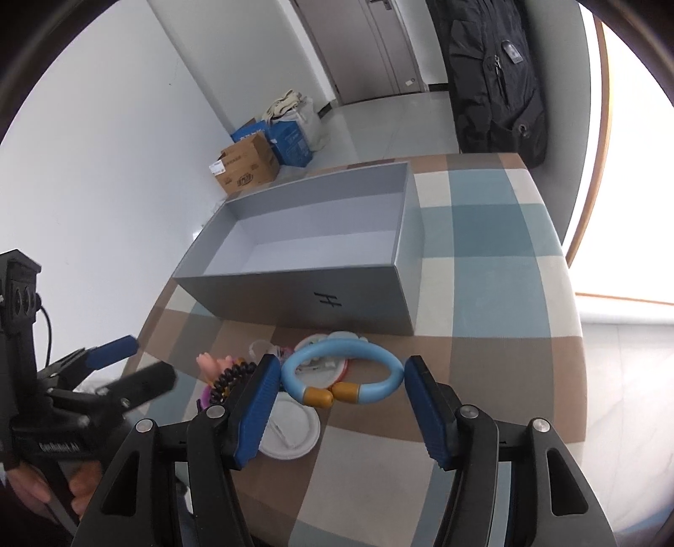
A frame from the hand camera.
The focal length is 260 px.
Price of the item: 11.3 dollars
(1) Depth to the surface at (282, 396), please. I need it in centimeters.
Solution: 14.4
(2) Work out how far the grey box located at (295, 295) is from the camera's viewpoint. I need it in centimeters.
Solution: 14.6
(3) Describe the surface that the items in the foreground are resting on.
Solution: They are on a table covered with a checked cloth in blue, brown and cream.
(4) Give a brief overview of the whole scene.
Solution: A gripper with black and blue fingers is over a checked tablecloth, with a light blue ring that has orange-brown ends between its fingertips. An empty grey box sits on the table behind a cluster of small items, and another gripper is visible at the left with a person's hand near it. In the background are a door, a black bag, and some boxes and bags by a white wall.
(5) Which lies at a shorter distance from the camera: the surface at (407, 228) or the surface at (417, 80)?
Solution: surface at (407, 228)
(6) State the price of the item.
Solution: 11.3 dollars
(7) dist the grey box located at (295, 295) to the surface at (338, 478)? I need it in centimeters.
Solution: 10.7
